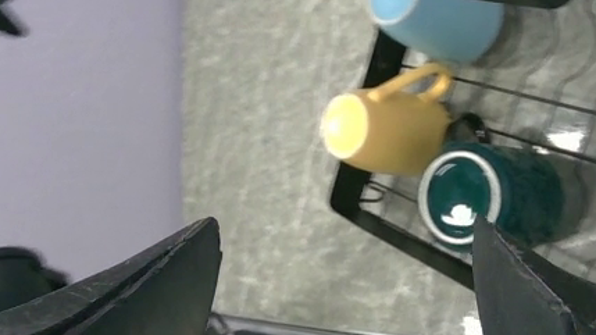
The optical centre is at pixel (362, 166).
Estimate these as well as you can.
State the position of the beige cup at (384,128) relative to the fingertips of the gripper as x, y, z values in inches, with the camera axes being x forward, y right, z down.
(12.3, 0.9, -2.0)
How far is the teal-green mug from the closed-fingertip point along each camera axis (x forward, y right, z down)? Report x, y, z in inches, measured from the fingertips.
(9.3, 4.3, -0.2)
